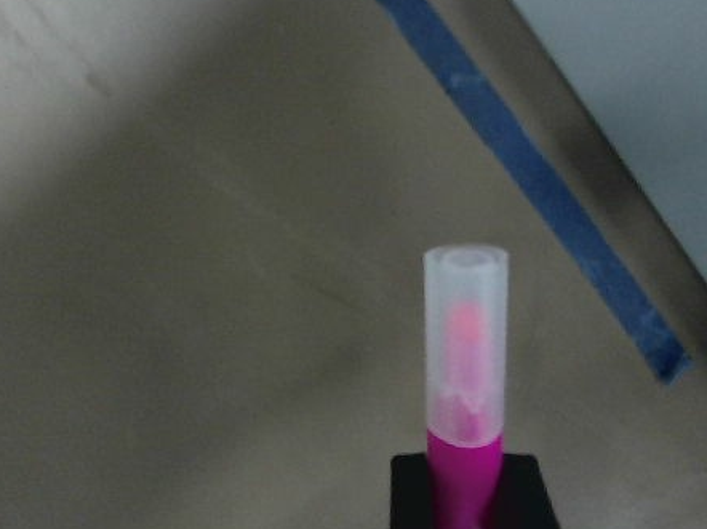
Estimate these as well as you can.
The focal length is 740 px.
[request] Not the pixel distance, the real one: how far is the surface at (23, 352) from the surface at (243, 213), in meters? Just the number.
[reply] 0.076
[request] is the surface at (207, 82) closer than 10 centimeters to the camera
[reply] no
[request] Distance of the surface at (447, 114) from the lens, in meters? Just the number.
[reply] 0.185
